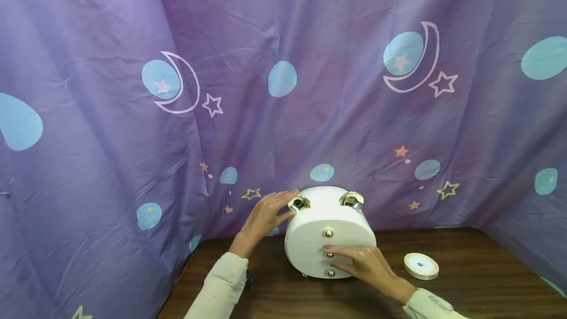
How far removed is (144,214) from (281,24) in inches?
23.43

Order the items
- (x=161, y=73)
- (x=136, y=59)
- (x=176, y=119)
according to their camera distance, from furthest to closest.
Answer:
(x=176, y=119), (x=161, y=73), (x=136, y=59)

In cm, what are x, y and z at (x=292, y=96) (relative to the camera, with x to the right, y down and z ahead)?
(4.2, -18.0, 55.3)

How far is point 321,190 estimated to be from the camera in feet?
2.20

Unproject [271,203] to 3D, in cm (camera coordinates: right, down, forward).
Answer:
(-1.2, 11.5, 53.1)

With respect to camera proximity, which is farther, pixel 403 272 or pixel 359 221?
pixel 403 272

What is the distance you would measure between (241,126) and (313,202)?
299 millimetres

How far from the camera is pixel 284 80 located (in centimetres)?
51.9

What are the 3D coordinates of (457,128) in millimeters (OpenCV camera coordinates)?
(484, -96, 581)

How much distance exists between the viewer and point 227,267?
1.413ft

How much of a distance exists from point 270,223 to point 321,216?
0.13m

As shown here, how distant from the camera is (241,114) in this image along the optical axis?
57.2cm

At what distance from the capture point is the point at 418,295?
0.40 metres

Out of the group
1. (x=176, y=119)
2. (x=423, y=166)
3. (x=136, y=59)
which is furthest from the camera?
(x=423, y=166)

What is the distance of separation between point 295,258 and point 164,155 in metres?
0.46

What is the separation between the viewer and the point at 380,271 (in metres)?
0.46

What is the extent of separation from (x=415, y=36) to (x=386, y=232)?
27.55 inches

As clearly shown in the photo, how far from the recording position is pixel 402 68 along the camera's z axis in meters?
0.50

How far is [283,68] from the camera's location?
504mm

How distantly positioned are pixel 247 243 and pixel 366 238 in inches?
11.34

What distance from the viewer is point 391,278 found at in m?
0.45

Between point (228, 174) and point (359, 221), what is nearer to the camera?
point (359, 221)

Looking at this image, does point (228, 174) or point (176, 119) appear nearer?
point (176, 119)
